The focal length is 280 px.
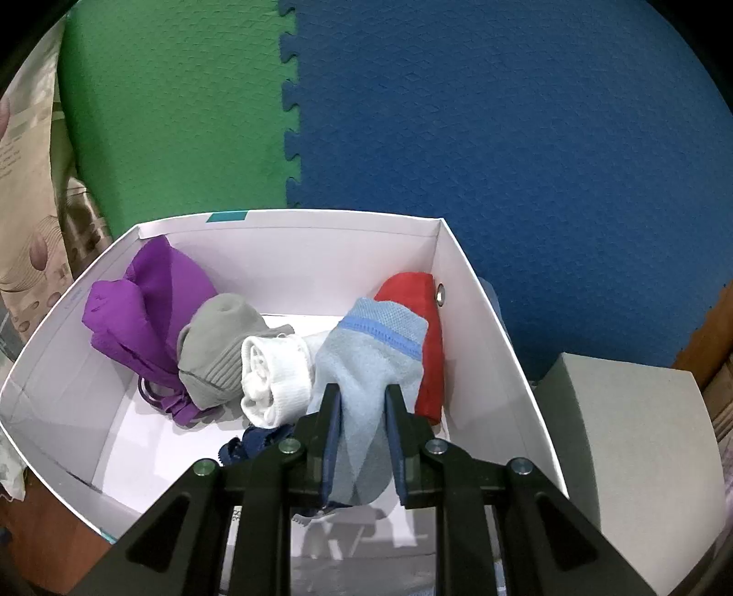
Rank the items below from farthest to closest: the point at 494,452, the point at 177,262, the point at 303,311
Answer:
the point at 303,311, the point at 177,262, the point at 494,452

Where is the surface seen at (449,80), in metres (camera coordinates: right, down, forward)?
(0.100, -0.268, 0.227)

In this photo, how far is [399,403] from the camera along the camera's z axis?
102 millimetres

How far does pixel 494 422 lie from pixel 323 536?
0.405 feet

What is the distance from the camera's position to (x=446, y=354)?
19.4 centimetres

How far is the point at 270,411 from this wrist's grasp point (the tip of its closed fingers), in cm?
5.1

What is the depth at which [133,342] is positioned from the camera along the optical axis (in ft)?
0.42

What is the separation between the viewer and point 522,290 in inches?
15.39

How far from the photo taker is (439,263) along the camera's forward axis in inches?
8.55

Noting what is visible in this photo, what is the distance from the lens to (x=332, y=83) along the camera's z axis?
10.05 inches

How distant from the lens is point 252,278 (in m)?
0.24

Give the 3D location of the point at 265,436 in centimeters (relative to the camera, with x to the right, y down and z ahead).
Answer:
(-5.2, 6.6, 13.7)

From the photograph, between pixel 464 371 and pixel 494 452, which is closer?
pixel 494 452

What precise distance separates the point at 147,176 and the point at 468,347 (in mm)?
588

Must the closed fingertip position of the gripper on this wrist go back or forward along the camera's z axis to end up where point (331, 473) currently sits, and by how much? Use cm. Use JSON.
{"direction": "back", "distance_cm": 5.2}

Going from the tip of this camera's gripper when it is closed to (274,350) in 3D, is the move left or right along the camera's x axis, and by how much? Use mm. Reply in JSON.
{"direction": "left", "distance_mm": 46}

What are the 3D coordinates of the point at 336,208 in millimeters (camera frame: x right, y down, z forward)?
(-37, -151, 376)

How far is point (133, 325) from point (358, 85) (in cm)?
33.5

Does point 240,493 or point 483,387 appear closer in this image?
point 240,493

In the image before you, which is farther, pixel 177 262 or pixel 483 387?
pixel 177 262

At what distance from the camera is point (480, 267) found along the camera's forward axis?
385 mm

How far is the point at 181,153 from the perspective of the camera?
1.114 ft

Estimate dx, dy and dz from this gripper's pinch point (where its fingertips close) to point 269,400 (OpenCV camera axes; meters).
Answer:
(-0.051, 0.009, 0.011)

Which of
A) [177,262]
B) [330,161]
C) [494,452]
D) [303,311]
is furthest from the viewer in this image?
[330,161]

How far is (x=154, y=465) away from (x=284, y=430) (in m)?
0.12

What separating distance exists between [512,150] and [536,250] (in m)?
0.15

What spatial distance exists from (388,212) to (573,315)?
1.193ft
